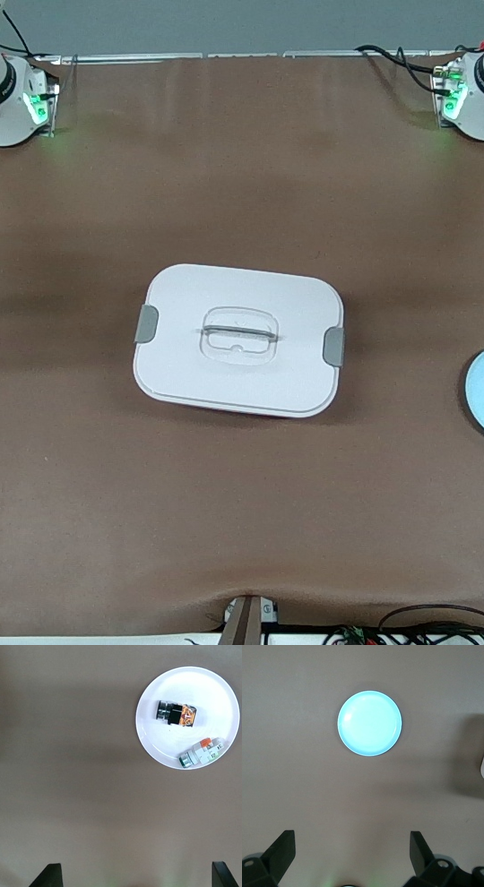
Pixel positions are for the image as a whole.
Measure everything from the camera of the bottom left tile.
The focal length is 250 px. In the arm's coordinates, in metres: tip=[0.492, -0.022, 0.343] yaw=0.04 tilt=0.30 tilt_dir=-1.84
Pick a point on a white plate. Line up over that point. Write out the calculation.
White plate: pixel (217, 708)
Spot straight below the gripper: (162, 734)
Offset right in the picture ≈ 0.099 m
Offset up in the picture ≈ 0.049 m
Picture right, in the arm's axes = (cos(yaw), sin(yaw)) = (cos(0.04), sin(0.04)) = (0.999, 0.040)
Picture up, in the arm's axes = (-sin(yaw), cos(yaw)) = (-0.040, 0.999)
Move = offset right × picture right + offset up × picture up = 0.099 × (0.999, 0.040) + 0.049 × (-0.040, 0.999) = (0.097, 0.053) m
Goal = tip + move = (0.492, -0.022) + (0.097, 0.053) = (0.589, 0.031) m
Distance to move = √(0.097² + 0.053²) = 0.111 m
Lined up before moving (within 0.02 m)? 0.111 ≥ 0.02, so no
